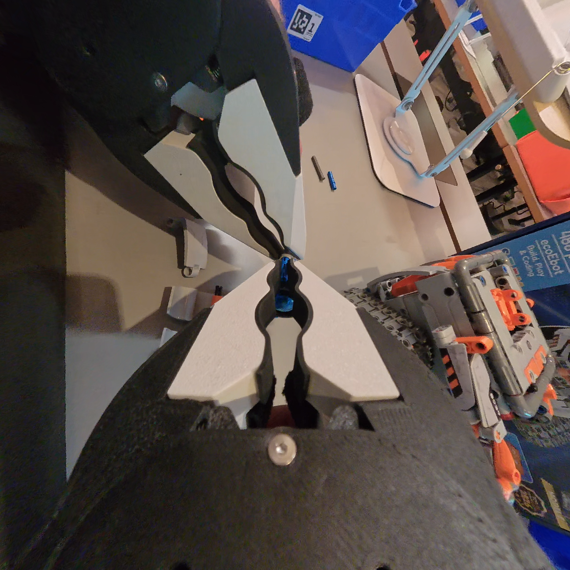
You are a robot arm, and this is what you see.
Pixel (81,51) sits 84 millimetres from the camera.
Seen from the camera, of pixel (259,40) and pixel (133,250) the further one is pixel (133,250).
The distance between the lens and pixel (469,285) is 143 millimetres.
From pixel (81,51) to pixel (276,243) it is 112 millimetres.
